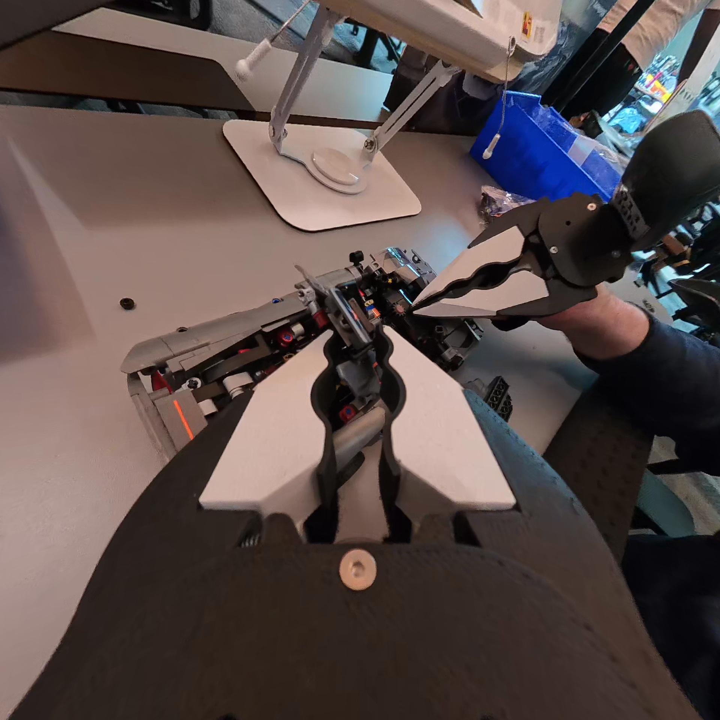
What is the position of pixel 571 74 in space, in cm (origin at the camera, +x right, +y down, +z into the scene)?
(87.9, -118.9, 125.6)

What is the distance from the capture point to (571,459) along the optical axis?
0.302 metres

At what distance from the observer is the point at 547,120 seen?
0.642 metres

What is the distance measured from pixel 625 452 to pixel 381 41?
12.399ft

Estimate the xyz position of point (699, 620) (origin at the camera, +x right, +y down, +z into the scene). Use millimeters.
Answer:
(300, 230, 267)

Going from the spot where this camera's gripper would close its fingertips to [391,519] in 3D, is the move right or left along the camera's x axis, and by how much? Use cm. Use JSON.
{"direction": "right", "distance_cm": 2.3}

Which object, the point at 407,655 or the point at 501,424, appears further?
the point at 501,424

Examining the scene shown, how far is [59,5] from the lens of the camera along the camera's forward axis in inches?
5.69

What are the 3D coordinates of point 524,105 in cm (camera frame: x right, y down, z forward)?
(33.6, -52.0, 61.7)

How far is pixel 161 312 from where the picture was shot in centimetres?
21.7

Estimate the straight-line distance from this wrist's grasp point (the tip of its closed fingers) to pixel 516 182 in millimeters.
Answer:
608

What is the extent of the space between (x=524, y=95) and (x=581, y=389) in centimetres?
57.7

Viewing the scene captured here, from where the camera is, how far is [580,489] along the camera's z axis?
28.5cm

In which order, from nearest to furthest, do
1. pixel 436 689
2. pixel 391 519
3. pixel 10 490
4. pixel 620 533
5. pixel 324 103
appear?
pixel 436 689 → pixel 10 490 → pixel 391 519 → pixel 620 533 → pixel 324 103

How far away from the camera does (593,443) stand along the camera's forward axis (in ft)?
1.062

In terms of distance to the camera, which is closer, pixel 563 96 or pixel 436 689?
pixel 436 689

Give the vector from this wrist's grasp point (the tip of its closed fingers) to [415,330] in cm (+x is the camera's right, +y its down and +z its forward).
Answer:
(4.6, -0.9, 10.0)

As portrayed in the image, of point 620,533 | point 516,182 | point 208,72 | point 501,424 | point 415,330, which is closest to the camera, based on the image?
point 501,424

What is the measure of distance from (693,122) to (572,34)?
688mm

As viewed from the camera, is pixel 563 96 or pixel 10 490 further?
pixel 563 96

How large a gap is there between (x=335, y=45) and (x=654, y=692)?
135.66 inches

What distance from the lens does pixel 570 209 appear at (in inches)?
9.08

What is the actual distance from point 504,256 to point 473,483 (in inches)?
8.71

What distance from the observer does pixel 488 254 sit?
9.45 inches

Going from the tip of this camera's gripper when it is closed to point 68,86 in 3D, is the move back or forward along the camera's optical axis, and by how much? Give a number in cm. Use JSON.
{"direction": "forward", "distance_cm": 12.0}

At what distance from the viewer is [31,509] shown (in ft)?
0.487

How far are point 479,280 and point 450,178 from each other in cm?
35.7
